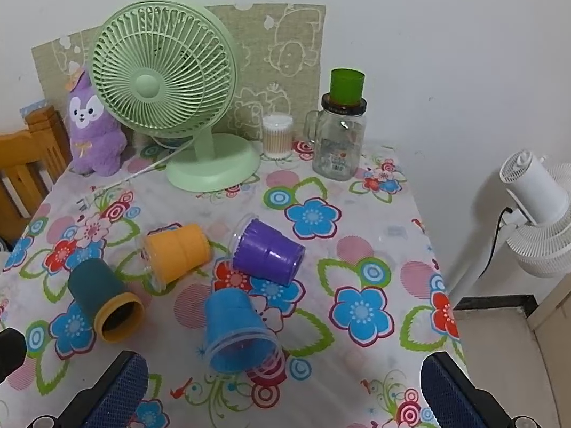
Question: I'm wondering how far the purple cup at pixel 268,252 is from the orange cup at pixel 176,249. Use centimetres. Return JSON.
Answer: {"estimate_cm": 11.2}

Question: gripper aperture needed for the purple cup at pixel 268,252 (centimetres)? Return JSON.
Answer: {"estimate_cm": 7.8}

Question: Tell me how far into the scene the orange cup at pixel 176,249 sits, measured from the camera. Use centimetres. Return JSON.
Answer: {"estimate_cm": 38.2}

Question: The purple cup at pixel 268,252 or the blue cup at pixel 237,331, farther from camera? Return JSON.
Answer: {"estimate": "purple cup"}

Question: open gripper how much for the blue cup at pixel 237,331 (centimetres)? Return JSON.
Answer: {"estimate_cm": 6.6}

